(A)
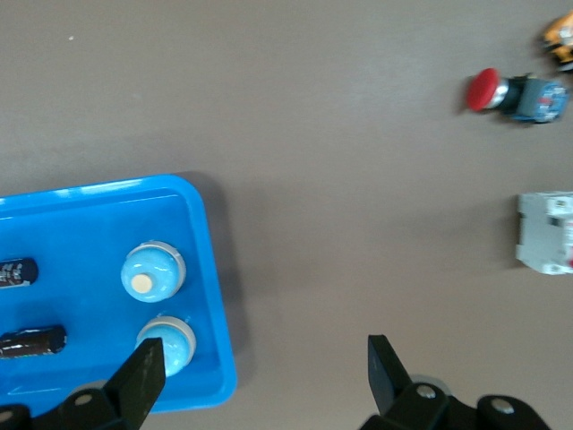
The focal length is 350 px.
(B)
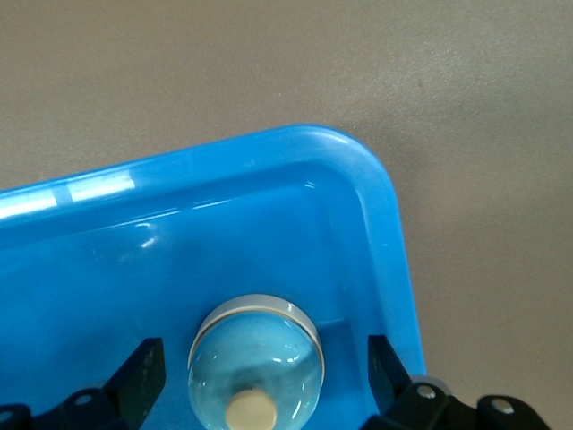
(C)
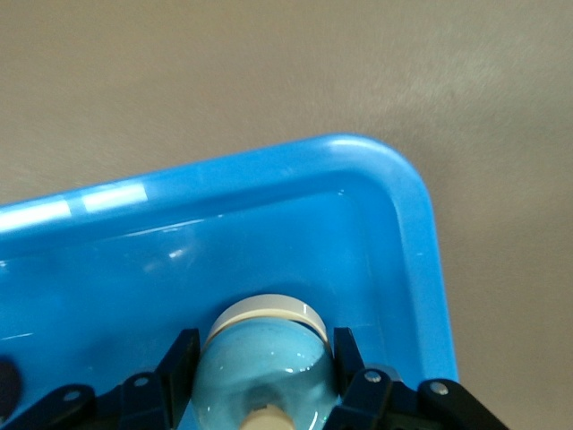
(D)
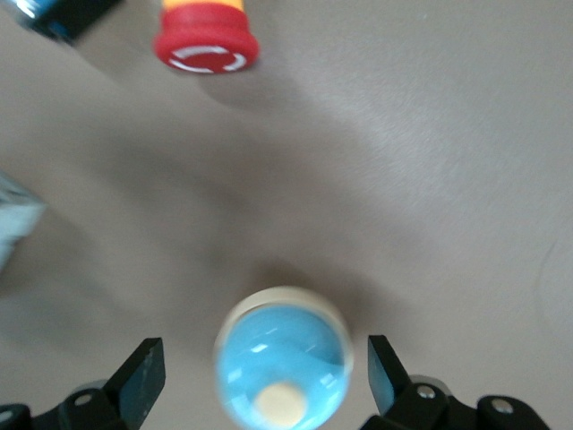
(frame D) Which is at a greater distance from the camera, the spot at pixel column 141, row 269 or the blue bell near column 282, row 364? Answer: The farther one is the spot at pixel column 141, row 269.
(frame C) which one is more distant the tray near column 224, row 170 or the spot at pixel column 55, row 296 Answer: The spot at pixel column 55, row 296 is further away.
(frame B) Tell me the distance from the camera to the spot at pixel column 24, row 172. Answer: Depth: 159 millimeters.
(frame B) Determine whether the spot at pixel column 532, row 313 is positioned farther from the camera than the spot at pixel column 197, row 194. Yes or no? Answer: Yes
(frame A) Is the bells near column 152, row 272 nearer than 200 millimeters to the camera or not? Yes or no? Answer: No
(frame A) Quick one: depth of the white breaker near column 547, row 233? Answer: It's about 324 millimeters away.
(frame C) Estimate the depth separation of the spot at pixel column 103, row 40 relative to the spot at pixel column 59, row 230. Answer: Depth difference is 20 millimeters.
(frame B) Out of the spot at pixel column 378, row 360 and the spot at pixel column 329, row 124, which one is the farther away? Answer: The farther one is the spot at pixel column 329, row 124.
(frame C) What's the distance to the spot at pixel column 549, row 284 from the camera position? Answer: The camera is 168 millimeters from the spot at pixel column 549, row 284.
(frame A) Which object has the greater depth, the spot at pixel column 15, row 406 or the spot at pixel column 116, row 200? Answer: Looks like the spot at pixel column 116, row 200.
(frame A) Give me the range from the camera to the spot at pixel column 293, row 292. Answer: It's about 386 millimeters away.
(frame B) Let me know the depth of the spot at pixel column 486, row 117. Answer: Estimated at 157 millimeters.
